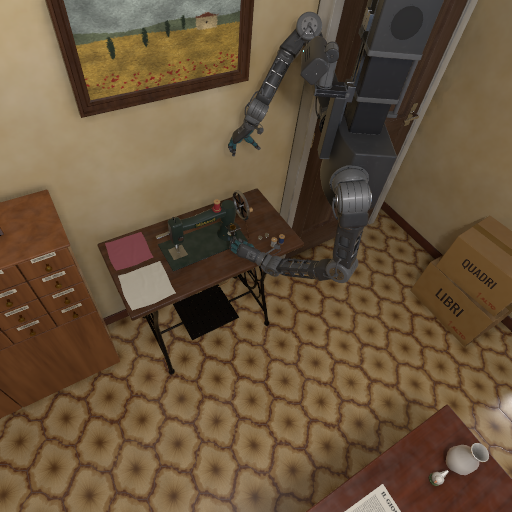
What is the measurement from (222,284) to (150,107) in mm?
1260

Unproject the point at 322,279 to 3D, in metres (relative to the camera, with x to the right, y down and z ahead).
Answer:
(0.267, 0.094, 1.554)

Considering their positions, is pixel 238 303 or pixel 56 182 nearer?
pixel 56 182

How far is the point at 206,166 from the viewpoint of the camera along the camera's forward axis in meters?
1.917

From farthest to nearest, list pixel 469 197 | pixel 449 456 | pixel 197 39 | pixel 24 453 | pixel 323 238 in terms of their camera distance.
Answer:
1. pixel 323 238
2. pixel 469 197
3. pixel 24 453
4. pixel 197 39
5. pixel 449 456

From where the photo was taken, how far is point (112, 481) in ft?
6.259

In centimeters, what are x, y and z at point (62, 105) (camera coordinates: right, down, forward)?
(-67.5, -52.5, 135.2)

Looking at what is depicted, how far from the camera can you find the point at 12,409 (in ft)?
6.372

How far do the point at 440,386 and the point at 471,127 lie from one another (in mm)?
1590

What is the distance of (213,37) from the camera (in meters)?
1.455

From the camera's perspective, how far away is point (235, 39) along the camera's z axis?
150.7 centimetres

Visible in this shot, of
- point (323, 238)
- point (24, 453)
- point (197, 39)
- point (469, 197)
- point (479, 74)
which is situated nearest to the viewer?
point (197, 39)

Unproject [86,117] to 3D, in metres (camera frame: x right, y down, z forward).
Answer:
(-0.624, -0.510, 1.427)

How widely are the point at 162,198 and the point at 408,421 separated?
6.016ft

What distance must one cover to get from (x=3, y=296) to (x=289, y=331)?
161.3 cm

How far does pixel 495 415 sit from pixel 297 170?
183.8 centimetres

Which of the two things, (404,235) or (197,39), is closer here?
(197,39)

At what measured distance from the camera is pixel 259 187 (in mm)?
2256

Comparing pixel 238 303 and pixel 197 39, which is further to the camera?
pixel 238 303

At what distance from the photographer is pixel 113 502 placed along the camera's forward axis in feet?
6.086

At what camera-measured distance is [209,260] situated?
1.834m

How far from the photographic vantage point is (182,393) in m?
2.199

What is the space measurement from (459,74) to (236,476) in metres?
2.587
